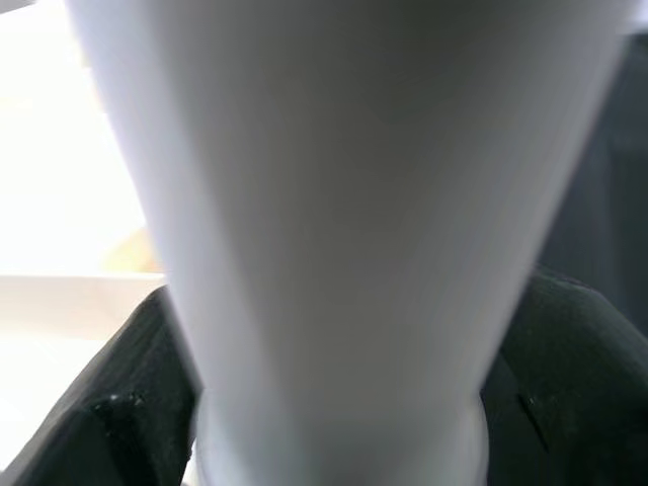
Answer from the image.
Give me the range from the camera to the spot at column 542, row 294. Approximately 2.6 inches.
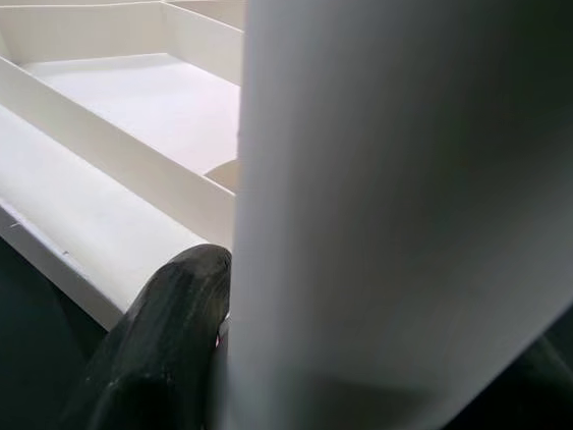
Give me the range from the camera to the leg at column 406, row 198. Approximately 2.0 inches.
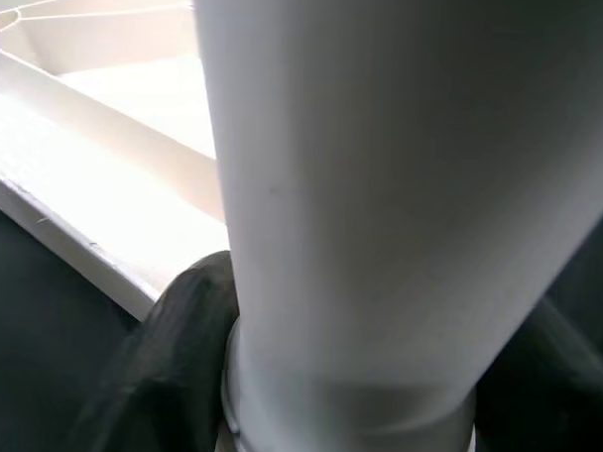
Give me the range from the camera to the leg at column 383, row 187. Approximately 1.9 inches.
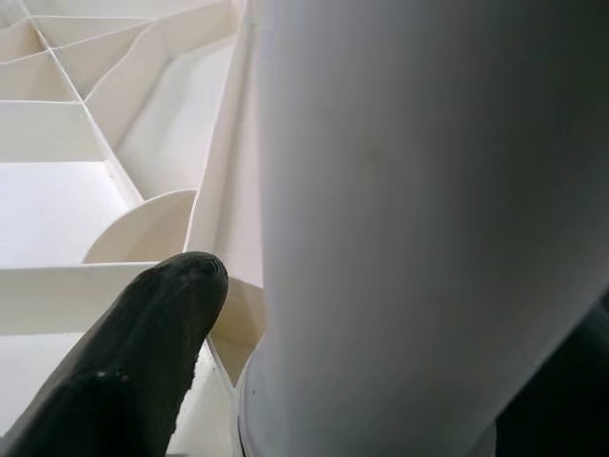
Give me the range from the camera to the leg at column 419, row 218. Approximately 2.3 inches.
